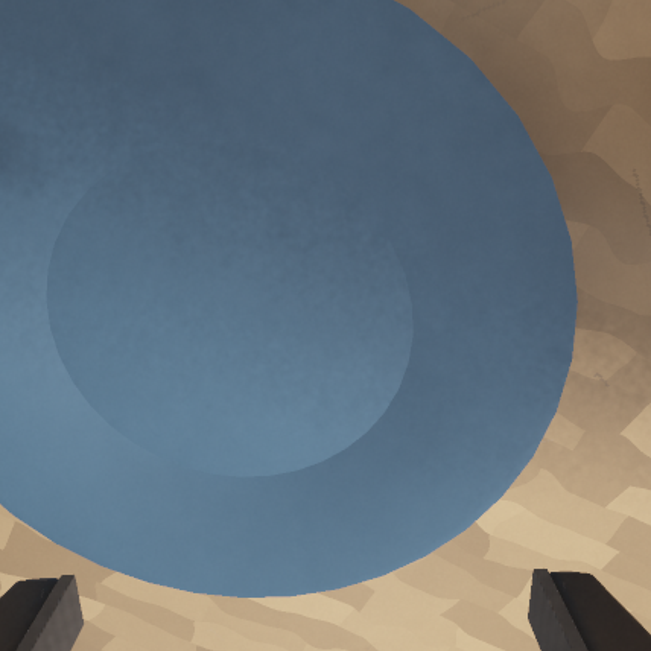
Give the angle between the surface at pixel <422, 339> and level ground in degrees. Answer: 23
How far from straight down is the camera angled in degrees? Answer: 25
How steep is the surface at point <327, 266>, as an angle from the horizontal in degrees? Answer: 0
